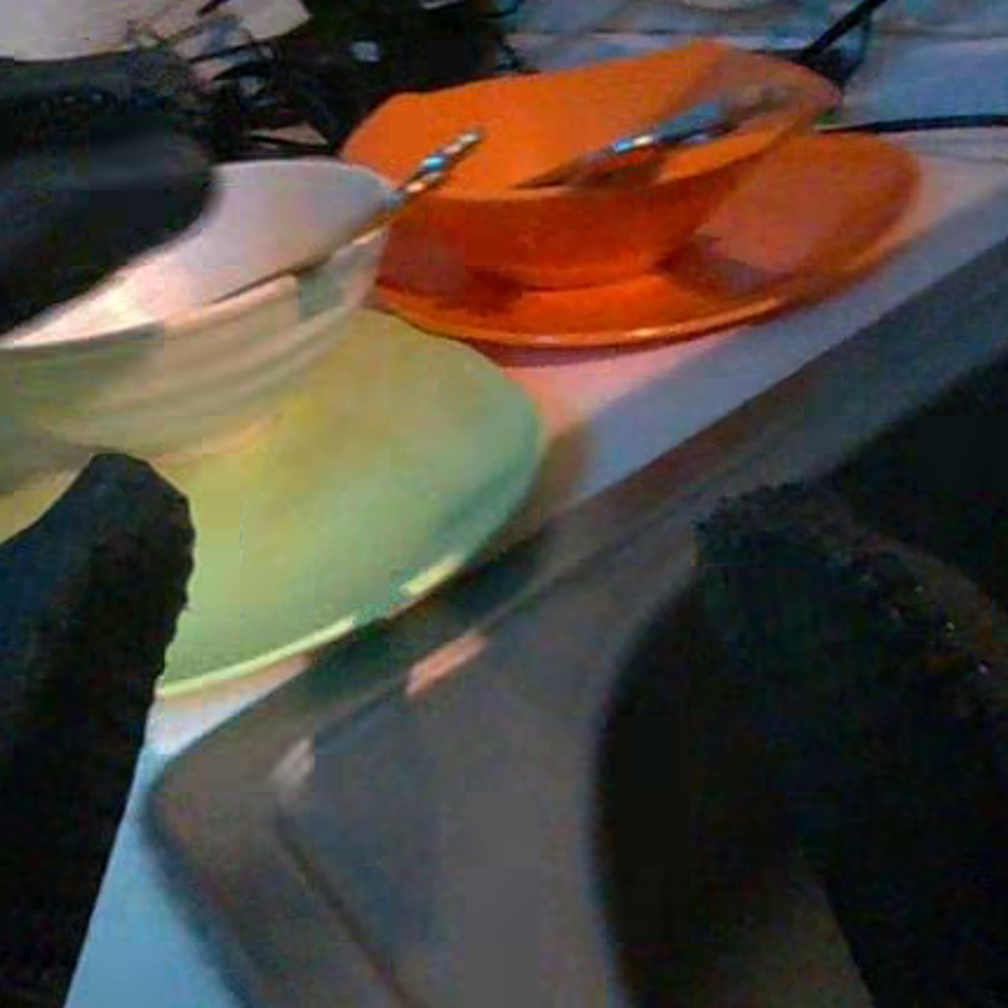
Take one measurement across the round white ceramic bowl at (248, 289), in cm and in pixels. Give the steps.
Real span ≈ 12.7 cm
Edges: (50, 432), (388, 189)
Span in the image = √((388 − 50)² + (432 − 189)²) = 416 px
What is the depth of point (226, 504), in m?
0.262
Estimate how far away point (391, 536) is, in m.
0.236
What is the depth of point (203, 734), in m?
0.206
